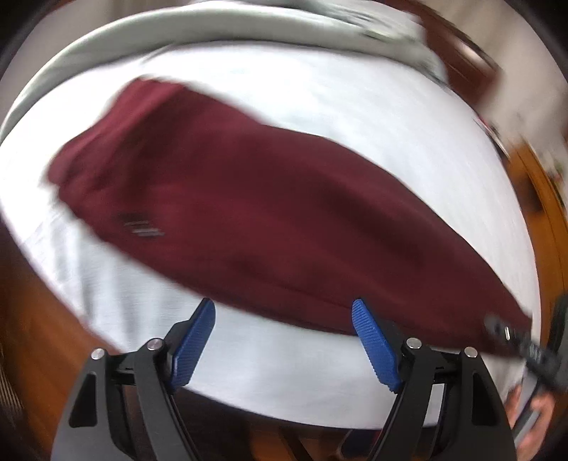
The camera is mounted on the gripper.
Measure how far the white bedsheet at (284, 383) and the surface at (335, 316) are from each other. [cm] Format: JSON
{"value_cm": 7.3}
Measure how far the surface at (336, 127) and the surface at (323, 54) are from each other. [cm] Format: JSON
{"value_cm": 42.7}
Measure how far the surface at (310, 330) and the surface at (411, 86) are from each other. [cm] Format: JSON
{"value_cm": 93.7}
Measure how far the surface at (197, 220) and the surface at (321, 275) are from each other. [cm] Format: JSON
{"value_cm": 10.7}
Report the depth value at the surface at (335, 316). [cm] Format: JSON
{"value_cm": 17.5}
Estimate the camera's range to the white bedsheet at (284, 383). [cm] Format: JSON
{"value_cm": 15.6}
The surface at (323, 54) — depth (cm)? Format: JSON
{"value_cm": 46.6}
